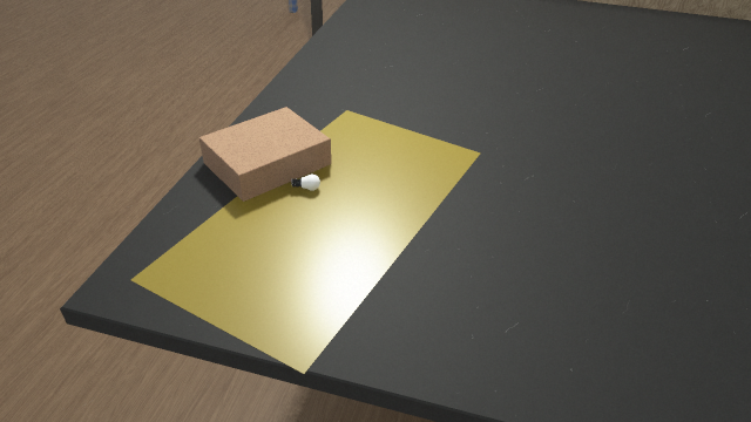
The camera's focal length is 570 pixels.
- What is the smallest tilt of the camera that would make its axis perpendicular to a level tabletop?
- About 51°.
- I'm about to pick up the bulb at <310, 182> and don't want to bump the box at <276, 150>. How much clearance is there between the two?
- About 0.4 in.
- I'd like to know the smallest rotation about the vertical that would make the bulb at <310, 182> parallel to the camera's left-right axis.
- About 5°.
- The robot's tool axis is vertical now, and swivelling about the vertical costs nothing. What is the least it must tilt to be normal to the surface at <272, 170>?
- About 90°.
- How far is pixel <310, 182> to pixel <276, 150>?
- About 2.7 in.
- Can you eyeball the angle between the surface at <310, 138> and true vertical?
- About 89°.
